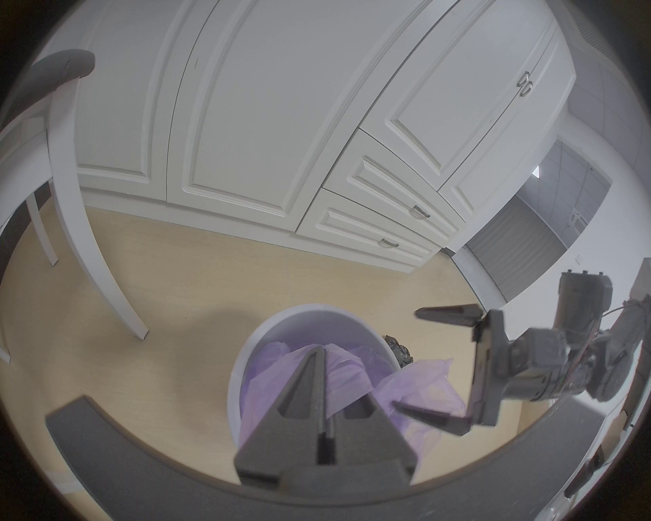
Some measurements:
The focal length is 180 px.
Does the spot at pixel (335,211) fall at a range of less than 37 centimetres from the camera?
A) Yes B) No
B) No
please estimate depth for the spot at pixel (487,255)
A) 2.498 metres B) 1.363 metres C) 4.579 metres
C) 4.579 metres
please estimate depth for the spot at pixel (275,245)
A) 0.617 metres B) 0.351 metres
A) 0.617 metres
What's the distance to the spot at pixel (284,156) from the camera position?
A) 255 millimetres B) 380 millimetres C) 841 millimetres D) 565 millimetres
B) 380 millimetres
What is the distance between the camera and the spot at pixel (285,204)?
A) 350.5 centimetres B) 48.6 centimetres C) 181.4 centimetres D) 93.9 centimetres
B) 48.6 centimetres
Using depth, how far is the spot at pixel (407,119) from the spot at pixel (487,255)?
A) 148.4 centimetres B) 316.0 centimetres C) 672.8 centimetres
C) 672.8 centimetres
